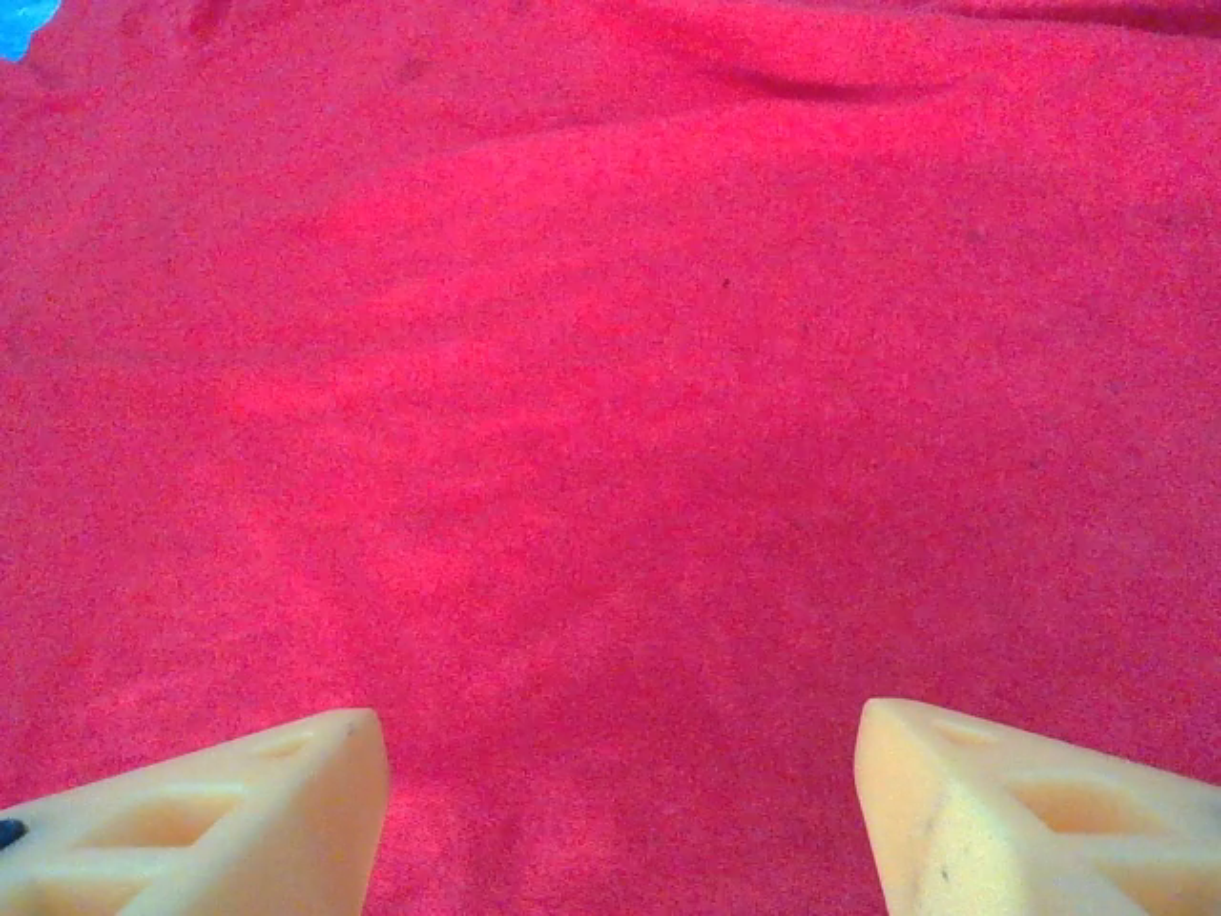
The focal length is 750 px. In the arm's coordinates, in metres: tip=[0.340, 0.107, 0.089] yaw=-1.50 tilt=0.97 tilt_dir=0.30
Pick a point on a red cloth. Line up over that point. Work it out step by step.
Red cloth: at (603, 390)
Where the gripper would land: (728, 782)
Error right in the image ≈ -0.024 m
Error up in the image ≈ 0.098 m
Image right, in the arm's axes = (cos(yaw), sin(yaw)) = (cos(-1.50), sin(-1.50)) = (0.071, -0.997)
Image up, in the arm's axes = (-sin(yaw), cos(yaw)) = (0.997, 0.071)
Move = error right × image right + error up × image up = -0.024 × (0.071, -0.997) + 0.098 × (0.997, 0.071) = (0.096, 0.031) m
New position = tip + move = (0.340, 0.107) + (0.096, 0.031) = (0.436, 0.138) m
Length of the move = √(0.096² + 0.031²) = 0.101 m
Lined up before the move (within 0.02 m)? 0.101 ≥ 0.02, so no
